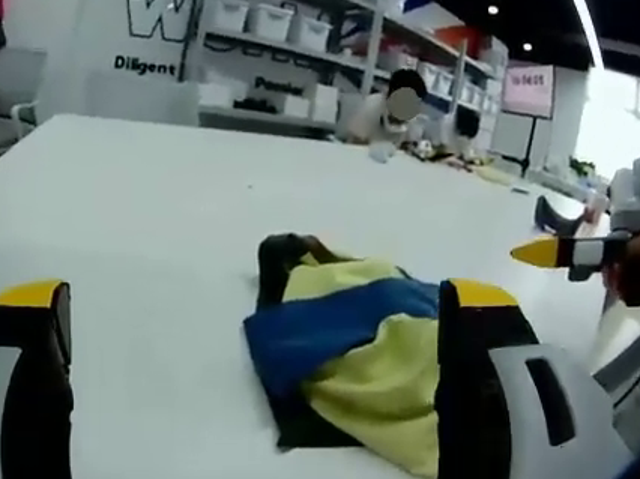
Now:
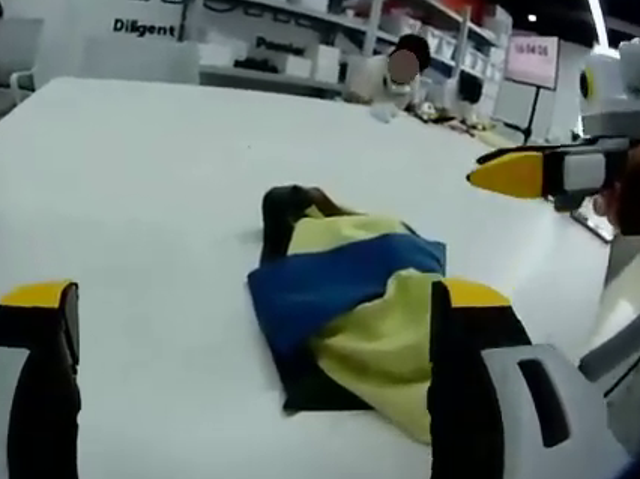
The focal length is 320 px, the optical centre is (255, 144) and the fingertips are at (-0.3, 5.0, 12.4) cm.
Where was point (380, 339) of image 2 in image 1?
[370, 381]
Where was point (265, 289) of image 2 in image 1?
[260, 334]
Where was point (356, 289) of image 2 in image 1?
[349, 333]
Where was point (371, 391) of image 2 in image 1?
[362, 429]
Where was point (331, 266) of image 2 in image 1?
[324, 312]
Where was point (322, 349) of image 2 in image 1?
[314, 391]
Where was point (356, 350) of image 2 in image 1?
[347, 392]
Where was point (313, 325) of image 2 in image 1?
[305, 368]
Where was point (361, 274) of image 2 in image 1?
[353, 318]
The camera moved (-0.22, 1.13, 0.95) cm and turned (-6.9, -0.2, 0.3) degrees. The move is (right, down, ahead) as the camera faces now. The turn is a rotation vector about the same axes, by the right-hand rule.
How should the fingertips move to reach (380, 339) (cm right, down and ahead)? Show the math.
Same point in image 1: (370, 381)
Lens distortion: too large to triangulate
Depth ≈ 15.8 cm
Right of the camera ≈ 7.7 cm
Down from the camera ≈ 11.9 cm
From the fingertips = (right, down, depth) - fingertips = (7.7, 11.9, 15.8) - (-0.3, 5.0, 12.4) = (8.0, 6.9, 3.4) cm
If I closed now, would that point be between the fingertips? no
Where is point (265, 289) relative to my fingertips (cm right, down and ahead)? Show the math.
Same point in image 1: (260, 334)
Lens distortion: too large to triangulate
Depth ≈ 22.9 cm
Right of the camera ≈ 0.8 cm
Down from the camera ≈ 11.2 cm
From the fingertips = (right, down, depth) - fingertips = (0.8, 11.2, 22.9) - (-0.3, 5.0, 12.4) = (1.1, 6.2, 10.5) cm
If I closed now, would that point be between the fingertips? no
